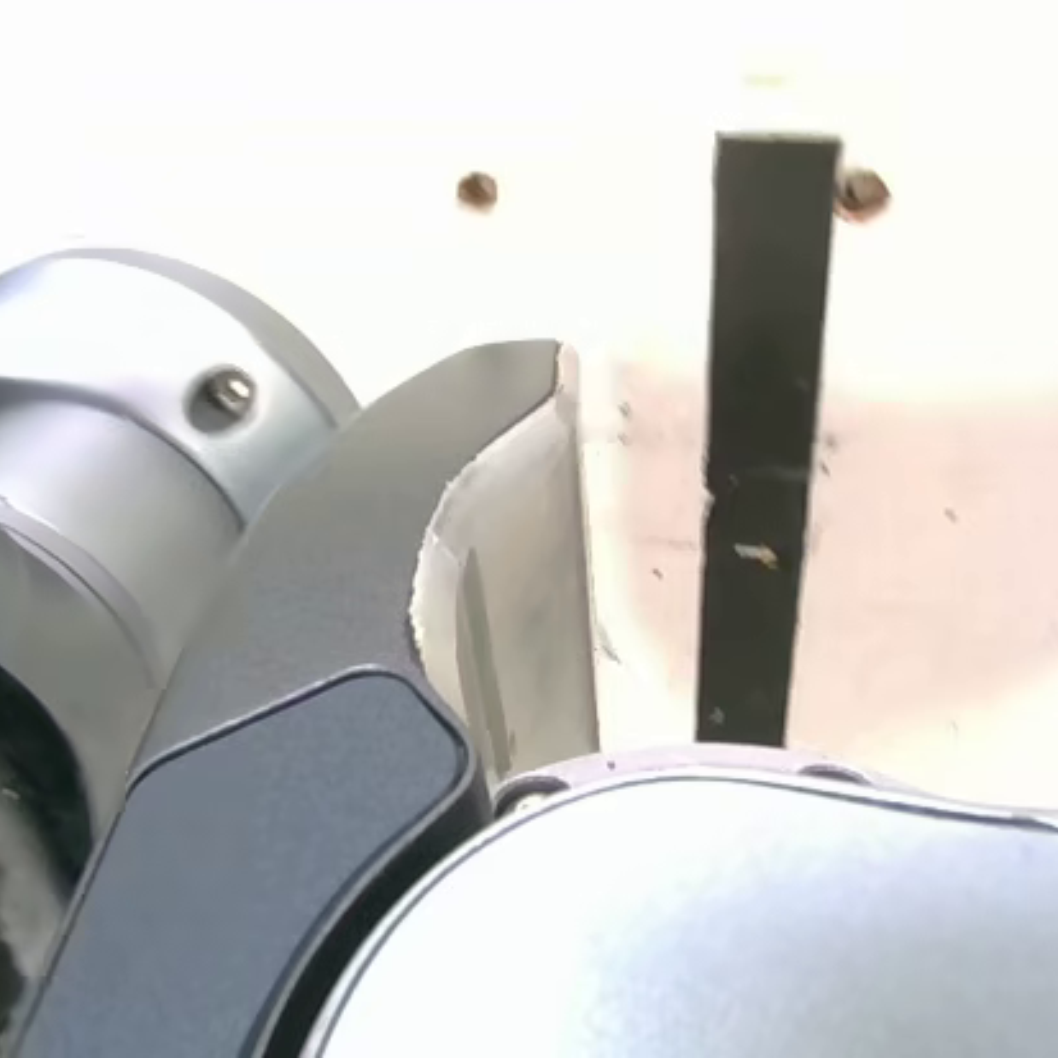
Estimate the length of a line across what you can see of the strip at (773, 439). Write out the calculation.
Real span ≈ 2.0 cm
Edges: (707, 435), (815, 442)
Span in pixels = √((815 − 707)² + (442 − 435)²) = 108 px
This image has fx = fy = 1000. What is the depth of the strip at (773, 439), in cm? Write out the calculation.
Depth = focal length × real span / span in pixels = 1000 × 2.0 / 108 = 18.5 cm
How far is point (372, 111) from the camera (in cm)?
17.0
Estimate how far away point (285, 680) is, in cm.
7.4
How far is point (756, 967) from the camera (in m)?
0.051
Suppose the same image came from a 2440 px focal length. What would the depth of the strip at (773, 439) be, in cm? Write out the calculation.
Depth = focal length × real span / span in pixels = 2440 × 2.0 / 108 = 45.2 cm
